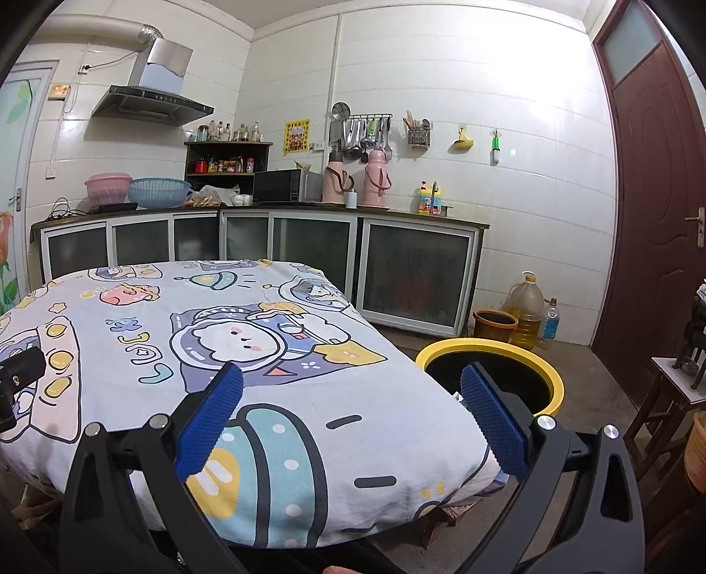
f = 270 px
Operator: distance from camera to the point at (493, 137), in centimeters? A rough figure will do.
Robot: 152 cm
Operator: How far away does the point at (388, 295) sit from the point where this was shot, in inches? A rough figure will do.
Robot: 60 in
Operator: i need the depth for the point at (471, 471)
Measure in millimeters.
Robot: 168 mm
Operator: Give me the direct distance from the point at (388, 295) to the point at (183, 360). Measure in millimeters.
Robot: 1307 mm
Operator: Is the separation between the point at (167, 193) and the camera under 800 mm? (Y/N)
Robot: N
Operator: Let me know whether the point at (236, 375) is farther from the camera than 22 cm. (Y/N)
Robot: N
